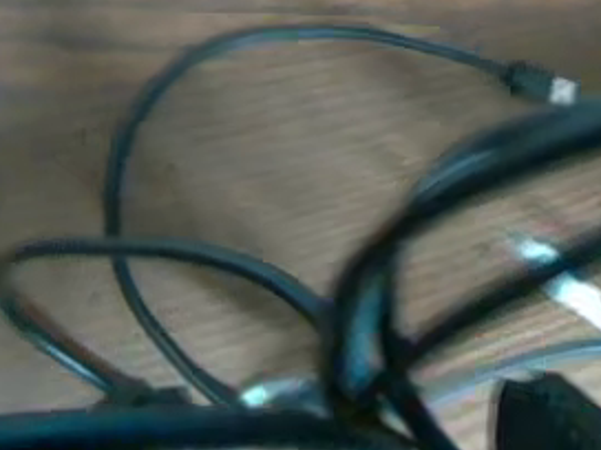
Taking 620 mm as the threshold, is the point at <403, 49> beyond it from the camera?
No.

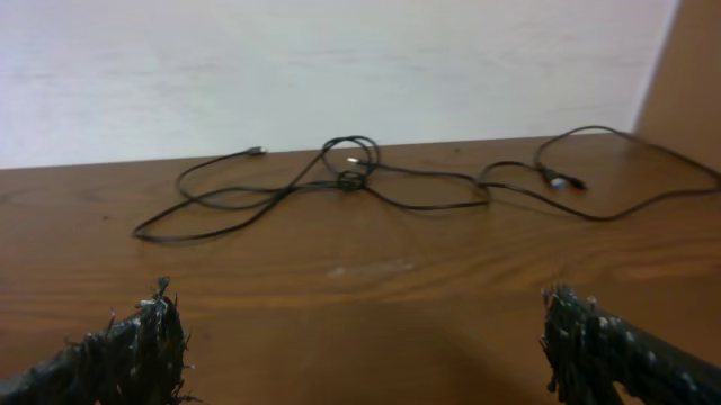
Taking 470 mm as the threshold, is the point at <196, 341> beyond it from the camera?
No.

